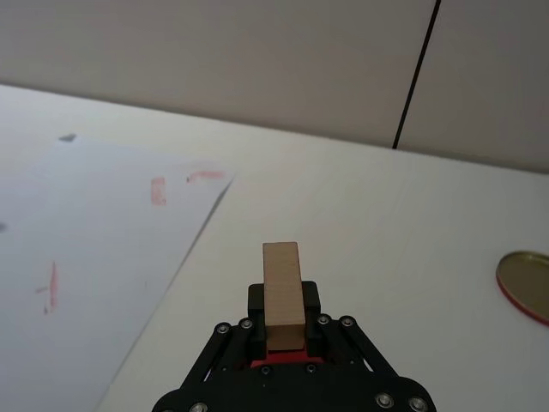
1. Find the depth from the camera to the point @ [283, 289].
6.3 inches
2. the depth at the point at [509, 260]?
10.3 inches
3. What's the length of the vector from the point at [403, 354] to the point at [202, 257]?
6.1 inches
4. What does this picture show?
It shows a gripper holding a wooden block over a white table with a marked sheet of paper and a round lid-like object on it.
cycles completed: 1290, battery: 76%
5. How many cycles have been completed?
1290 cycles
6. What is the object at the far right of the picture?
It is a round, shallow, gold-coloured object with a red rim, like a lid.
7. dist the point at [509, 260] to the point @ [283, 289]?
8.2 inches
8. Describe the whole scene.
A black gripper holds a small wooden block above a white table. A large sheet of white paper with faint red marks lies on the left, and a round, gold-coloured lid-like object with a red rim is on the right. Behind the table is a plain pale surface with a dark line running down it.
